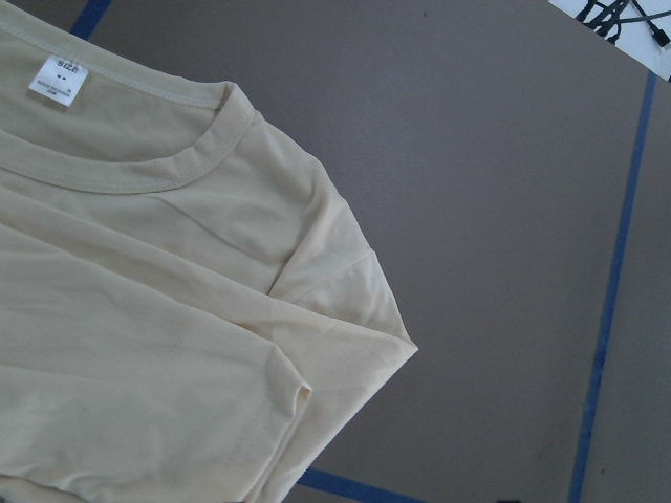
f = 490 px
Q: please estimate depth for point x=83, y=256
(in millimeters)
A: roughly 252 mm
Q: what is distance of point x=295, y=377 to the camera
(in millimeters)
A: roughly 260 mm
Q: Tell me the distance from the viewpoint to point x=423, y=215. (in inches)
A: roughly 13 in
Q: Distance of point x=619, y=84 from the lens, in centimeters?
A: roughly 41 cm
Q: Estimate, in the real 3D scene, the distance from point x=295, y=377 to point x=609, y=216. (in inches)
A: roughly 11 in
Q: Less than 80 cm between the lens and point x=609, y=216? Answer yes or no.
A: yes
